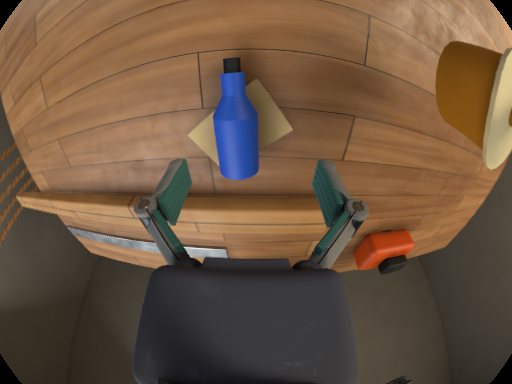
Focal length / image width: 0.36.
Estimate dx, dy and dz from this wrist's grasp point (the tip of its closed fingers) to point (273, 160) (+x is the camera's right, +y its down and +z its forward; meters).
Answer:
(0.031, -0.034, 0.151)

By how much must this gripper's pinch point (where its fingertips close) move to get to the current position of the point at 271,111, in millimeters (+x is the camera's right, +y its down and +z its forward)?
(24, -93, 94)

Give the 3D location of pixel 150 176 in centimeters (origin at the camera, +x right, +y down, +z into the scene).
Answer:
(-20.0, -2.9, 30.6)

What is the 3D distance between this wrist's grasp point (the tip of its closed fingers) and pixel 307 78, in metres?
0.163

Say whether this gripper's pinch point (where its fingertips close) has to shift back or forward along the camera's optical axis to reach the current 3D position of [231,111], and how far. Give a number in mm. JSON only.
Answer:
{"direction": "forward", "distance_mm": 51}

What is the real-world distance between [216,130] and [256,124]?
4.8 centimetres

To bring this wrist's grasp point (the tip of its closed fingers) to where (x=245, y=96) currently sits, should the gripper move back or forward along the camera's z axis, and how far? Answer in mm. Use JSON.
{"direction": "forward", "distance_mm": 55}

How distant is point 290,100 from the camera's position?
8.72 inches

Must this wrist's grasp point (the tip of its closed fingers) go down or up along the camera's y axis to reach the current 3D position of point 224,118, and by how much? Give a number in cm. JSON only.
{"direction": "up", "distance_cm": 6.5}

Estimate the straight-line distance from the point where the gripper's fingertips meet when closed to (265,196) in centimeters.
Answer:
20.6

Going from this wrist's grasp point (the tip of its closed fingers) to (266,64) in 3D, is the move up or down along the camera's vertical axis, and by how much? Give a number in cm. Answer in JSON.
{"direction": "up", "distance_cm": 14.3}

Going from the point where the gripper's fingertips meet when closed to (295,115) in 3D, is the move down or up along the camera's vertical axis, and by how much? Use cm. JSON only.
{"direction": "up", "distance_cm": 9.1}

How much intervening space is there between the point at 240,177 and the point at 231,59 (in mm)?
146

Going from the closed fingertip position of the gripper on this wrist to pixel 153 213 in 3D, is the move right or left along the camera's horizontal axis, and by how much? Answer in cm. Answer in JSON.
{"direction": "left", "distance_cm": 5.3}

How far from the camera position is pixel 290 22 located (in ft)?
0.491

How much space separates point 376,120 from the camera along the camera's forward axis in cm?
23.0

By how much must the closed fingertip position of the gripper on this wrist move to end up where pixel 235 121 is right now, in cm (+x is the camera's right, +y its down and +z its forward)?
(-1.9, -6.1, 5.3)

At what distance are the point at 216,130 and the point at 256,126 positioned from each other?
0.158 ft

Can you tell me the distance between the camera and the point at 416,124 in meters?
0.222

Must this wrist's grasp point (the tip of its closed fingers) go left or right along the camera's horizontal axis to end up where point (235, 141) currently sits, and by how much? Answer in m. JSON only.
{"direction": "left", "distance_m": 0.020}
